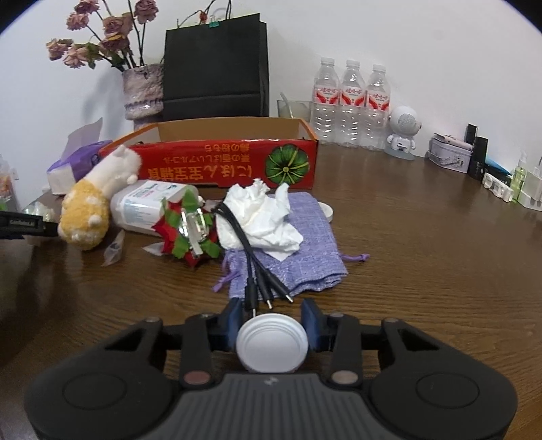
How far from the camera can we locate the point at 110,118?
674mm

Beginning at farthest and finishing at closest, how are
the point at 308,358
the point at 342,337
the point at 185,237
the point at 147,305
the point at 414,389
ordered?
the point at 185,237
the point at 147,305
the point at 308,358
the point at 342,337
the point at 414,389

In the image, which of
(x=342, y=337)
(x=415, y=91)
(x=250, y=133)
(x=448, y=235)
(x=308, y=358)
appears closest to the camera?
(x=342, y=337)

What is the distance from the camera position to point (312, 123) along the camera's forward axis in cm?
56.9

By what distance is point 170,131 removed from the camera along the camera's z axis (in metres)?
0.48

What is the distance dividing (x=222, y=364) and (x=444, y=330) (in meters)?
0.16

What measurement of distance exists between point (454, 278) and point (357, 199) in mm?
171

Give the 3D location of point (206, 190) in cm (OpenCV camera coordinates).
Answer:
(-9.3, -7.6, 34.1)

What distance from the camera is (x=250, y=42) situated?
41.4 cm

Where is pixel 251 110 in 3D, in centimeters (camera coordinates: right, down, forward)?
(-4.8, -30.2, 50.8)

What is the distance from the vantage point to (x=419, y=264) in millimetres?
215

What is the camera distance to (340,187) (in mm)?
360

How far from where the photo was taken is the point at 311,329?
0.10 metres

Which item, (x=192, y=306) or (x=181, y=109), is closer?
(x=192, y=306)

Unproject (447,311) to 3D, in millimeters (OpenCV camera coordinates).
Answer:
(146, 56, 167)

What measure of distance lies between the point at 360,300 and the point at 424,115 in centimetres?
62.4

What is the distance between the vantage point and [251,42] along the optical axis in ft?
1.35

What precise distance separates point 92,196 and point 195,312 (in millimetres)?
181

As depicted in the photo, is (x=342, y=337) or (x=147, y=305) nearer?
(x=342, y=337)

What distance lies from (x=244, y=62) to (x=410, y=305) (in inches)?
21.67

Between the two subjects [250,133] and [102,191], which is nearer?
[102,191]

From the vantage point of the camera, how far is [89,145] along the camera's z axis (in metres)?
0.40

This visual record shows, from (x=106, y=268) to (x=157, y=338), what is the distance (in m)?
0.18
